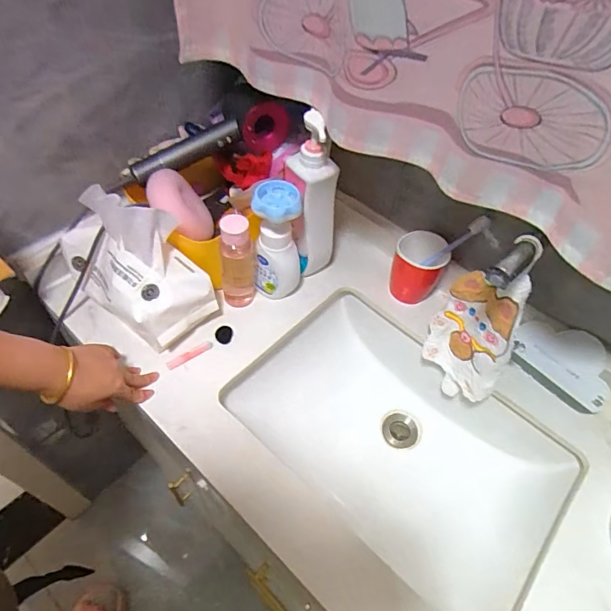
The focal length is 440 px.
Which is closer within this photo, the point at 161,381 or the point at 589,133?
the point at 589,133

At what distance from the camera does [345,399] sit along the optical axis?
2.596 ft

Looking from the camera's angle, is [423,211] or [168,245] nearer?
[168,245]

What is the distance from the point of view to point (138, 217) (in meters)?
0.565

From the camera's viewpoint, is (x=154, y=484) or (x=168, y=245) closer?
(x=168, y=245)

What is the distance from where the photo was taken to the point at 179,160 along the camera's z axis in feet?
2.305

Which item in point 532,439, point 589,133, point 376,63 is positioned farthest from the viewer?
point 532,439

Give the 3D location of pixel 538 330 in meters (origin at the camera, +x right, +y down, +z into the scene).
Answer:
(0.351, 0.037, 0.668)

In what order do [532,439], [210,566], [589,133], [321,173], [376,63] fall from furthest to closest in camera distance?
[210,566]
[532,439]
[321,173]
[376,63]
[589,133]

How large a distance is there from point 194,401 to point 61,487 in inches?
27.02

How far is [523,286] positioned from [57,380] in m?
0.524

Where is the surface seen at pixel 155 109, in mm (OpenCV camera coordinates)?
(-241, -317, 717)

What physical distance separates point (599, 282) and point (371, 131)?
0.908ft

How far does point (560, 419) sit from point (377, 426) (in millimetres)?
281

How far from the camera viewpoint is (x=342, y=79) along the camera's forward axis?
46.7 cm

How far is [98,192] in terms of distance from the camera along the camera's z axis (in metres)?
0.555

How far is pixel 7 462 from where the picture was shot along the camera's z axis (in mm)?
945

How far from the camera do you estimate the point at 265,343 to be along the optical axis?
2.185 feet

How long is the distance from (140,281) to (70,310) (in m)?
0.174

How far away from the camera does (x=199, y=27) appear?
0.603m

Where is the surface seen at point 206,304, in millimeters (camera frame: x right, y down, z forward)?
(-143, -2, 639)

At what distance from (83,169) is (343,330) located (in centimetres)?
49.3

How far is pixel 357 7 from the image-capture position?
408 millimetres
